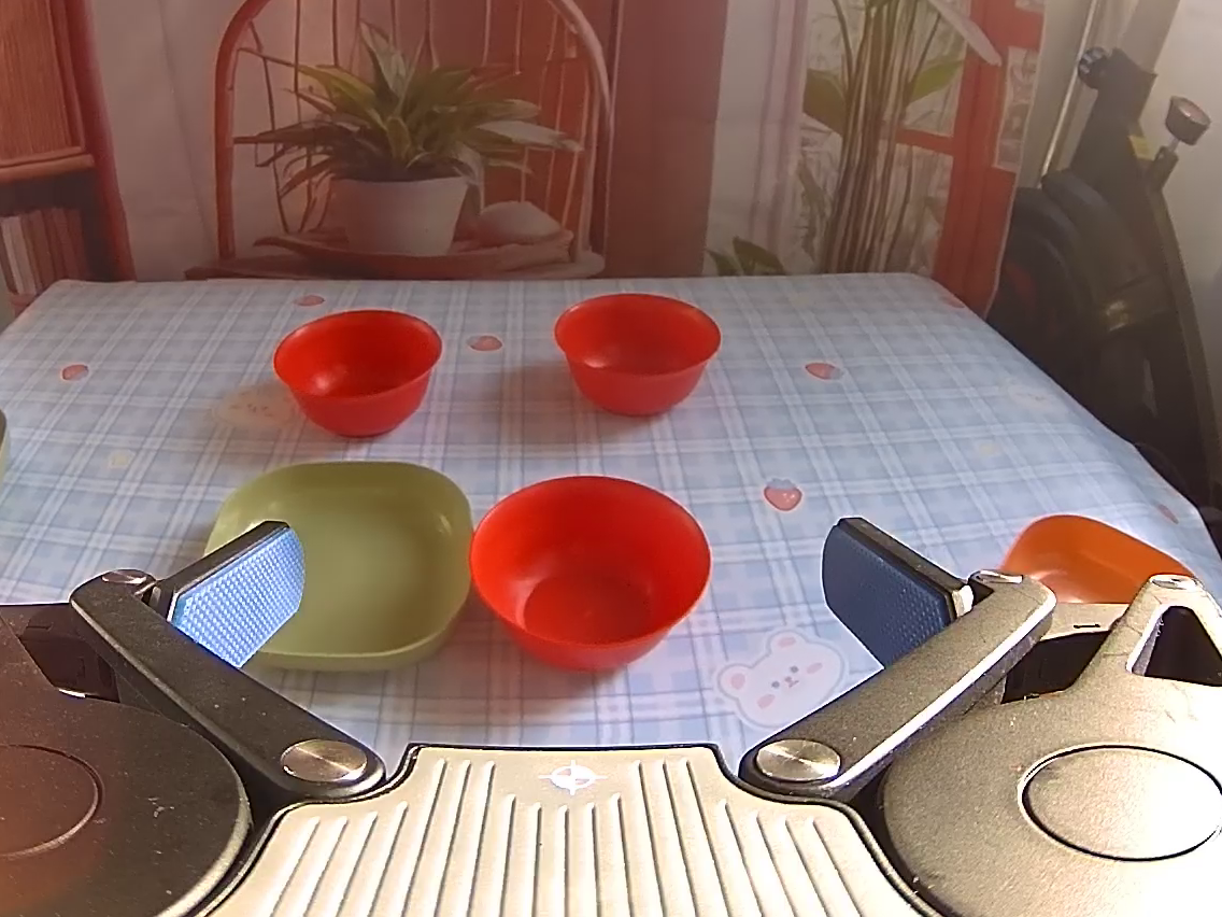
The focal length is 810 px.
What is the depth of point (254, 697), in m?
0.064
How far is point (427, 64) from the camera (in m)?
0.754
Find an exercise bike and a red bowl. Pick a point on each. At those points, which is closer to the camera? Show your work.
Exercise bike: pixel (1093, 296), depth ≈ 82.8 cm
Red bowl: pixel (585, 568), depth ≈ 43.4 cm
Depths: 43.4 < 82.8
Answer: red bowl
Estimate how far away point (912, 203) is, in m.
0.854
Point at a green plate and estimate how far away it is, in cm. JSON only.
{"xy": [382, 528], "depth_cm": 45.3}
